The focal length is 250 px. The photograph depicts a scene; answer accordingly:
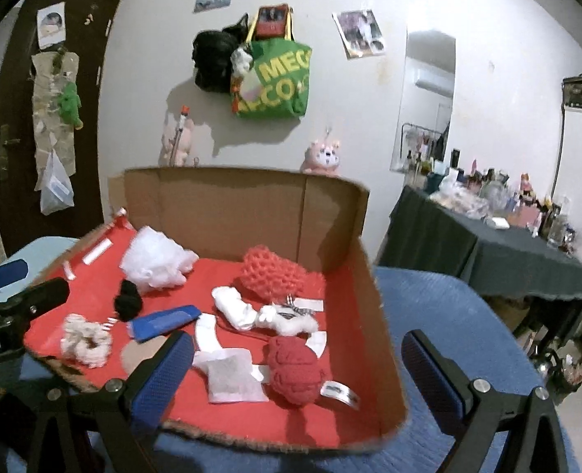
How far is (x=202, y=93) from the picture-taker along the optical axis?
108.2cm

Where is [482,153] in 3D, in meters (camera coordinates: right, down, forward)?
(1.060, -0.496, 1.057)

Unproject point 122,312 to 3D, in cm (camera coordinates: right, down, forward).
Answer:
(-18.2, 7.7, 21.8)

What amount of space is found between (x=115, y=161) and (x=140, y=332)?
1524mm

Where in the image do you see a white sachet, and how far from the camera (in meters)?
[230, 375], 0.175 meters

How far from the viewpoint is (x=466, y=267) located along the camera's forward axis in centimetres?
60.1

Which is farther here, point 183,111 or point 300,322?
point 183,111

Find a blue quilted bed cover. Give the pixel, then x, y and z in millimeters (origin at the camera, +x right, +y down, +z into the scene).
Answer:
(440,303), at (221, 95, 317)

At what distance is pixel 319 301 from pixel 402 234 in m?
0.968

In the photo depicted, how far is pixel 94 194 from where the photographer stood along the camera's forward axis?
4.120 ft

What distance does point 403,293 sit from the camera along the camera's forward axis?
13.25 inches

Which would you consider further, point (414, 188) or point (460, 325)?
point (414, 188)

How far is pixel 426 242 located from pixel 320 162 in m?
0.569

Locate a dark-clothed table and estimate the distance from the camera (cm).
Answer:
(502, 254), 56.8 cm

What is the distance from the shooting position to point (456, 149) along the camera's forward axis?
107.6 cm

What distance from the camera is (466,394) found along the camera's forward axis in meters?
0.052

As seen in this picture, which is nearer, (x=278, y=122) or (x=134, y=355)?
(x=134, y=355)

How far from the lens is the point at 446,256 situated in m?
0.722

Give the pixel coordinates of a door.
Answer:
[19, 117]

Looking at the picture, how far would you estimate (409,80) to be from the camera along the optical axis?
97.8 centimetres

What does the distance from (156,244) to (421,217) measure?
97.9 centimetres
